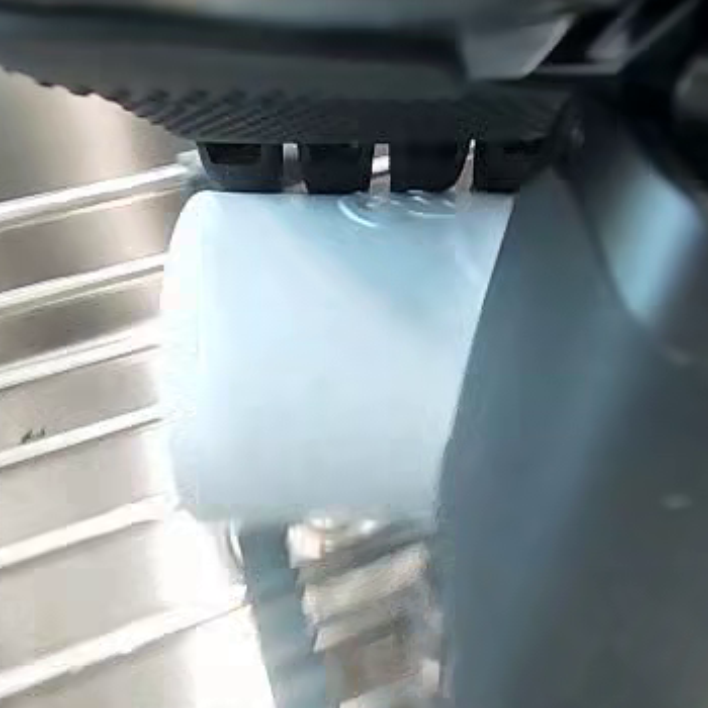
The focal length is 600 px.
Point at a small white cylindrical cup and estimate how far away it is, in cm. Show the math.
Pixel: (322, 312)
Opposite edges: (334, 515), (336, 199)
Apparent size = sqrt((336 - 334)^2 + (515 - 199)^2) = 316 px
True size ≈ 4.9 cm
Depth = focal length * true size / apparent size = 600 * 4.9 / 316 = 9.3 cm
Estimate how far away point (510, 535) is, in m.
0.066
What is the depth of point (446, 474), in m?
0.082
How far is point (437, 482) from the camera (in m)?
0.084
